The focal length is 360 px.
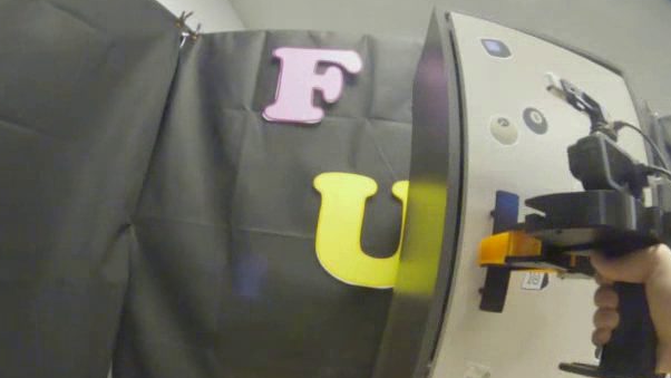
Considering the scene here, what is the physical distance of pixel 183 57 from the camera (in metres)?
1.087

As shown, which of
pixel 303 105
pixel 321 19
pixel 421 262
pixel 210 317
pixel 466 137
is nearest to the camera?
pixel 466 137

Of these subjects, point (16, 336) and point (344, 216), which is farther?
point (344, 216)

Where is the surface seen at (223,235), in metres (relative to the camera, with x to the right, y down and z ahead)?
(-0.299, 0.139, 0.910)

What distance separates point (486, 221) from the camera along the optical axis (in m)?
0.419

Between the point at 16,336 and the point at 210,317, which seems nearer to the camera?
the point at 16,336

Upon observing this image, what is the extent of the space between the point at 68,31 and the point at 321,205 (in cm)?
89.3

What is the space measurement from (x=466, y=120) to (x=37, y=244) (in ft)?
2.895

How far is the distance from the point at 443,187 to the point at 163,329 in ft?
2.740

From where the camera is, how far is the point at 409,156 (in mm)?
980

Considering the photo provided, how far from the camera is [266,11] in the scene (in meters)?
2.495

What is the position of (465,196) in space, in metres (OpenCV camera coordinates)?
(0.165, 0.004, 0.433)

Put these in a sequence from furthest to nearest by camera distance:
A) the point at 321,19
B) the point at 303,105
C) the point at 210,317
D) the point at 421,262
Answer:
1. the point at 321,19
2. the point at 303,105
3. the point at 210,317
4. the point at 421,262

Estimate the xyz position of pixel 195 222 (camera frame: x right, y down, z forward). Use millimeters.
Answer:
(-374, 96, 899)

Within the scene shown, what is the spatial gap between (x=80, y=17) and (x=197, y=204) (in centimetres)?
74.0

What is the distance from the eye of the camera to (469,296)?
397 millimetres

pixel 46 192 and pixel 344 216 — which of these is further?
pixel 344 216

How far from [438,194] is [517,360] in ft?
0.909

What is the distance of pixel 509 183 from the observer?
430mm

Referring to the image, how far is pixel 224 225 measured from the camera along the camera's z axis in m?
0.920

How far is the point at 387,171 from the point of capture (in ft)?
3.167

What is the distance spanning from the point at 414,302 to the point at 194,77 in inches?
39.40

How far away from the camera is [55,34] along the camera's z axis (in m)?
0.639
